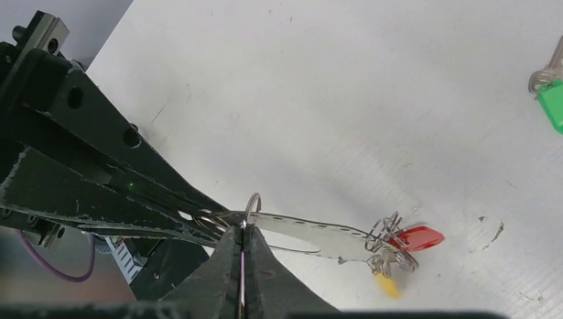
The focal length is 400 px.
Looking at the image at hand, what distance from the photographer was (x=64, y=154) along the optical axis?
0.150 m

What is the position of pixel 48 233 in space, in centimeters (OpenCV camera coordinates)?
(-12.2, 3.8, 19.4)

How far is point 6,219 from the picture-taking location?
0.149 m

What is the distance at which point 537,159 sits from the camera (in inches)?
13.44

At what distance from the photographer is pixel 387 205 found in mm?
387

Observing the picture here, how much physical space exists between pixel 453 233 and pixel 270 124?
22.6 cm

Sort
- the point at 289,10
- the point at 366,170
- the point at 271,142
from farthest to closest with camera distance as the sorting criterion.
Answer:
the point at 289,10, the point at 271,142, the point at 366,170

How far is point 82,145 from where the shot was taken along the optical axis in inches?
6.09

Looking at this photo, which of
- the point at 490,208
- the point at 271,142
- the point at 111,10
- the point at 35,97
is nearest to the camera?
the point at 35,97

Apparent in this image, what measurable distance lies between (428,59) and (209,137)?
267 mm

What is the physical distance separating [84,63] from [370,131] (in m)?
0.577

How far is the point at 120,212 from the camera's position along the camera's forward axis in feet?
0.546

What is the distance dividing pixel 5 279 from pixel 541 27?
0.836 m

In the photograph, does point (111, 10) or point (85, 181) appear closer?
point (85, 181)

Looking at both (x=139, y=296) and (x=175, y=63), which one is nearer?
(x=139, y=296)

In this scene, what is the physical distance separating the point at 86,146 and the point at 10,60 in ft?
0.133

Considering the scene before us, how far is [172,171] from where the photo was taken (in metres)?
0.184

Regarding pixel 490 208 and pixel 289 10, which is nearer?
pixel 490 208

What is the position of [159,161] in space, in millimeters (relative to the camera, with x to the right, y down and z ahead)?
(-57, 1, 179)

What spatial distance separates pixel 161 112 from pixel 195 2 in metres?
0.167

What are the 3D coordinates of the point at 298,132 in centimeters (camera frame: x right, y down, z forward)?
(1.8, -3.0, 45.0)

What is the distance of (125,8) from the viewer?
28.18 inches

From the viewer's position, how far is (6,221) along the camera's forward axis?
0.150 metres
